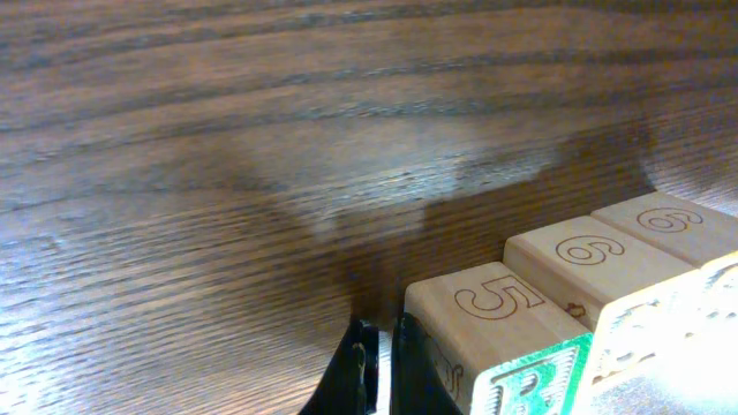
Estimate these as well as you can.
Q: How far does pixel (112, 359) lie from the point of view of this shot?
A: The camera is 0.076 m from pixel (112, 359).
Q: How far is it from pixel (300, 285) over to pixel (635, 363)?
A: Estimated: 0.086 m.
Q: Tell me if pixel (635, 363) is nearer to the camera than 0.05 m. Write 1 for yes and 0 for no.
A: 0
